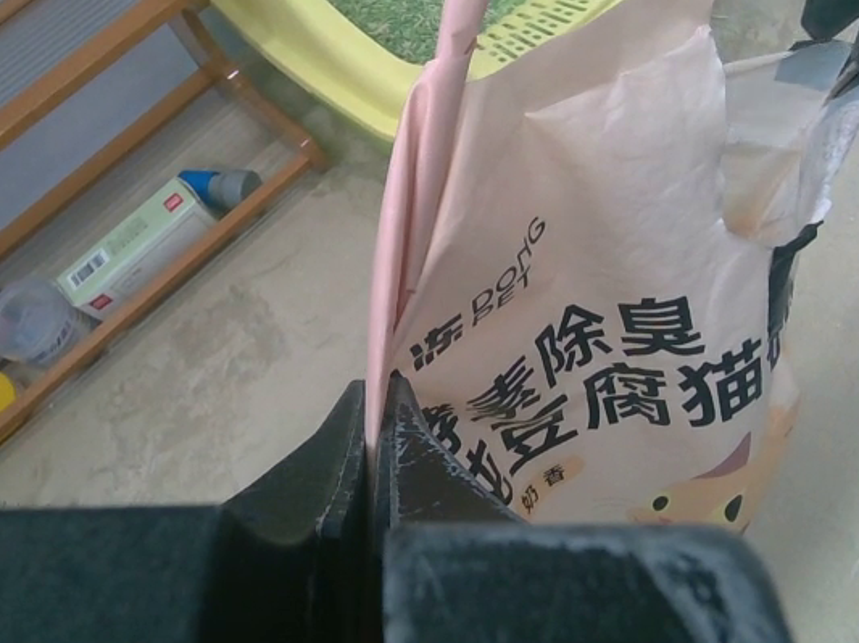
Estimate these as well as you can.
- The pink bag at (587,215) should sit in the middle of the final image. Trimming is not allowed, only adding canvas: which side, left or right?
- right
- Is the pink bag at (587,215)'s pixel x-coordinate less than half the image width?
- no
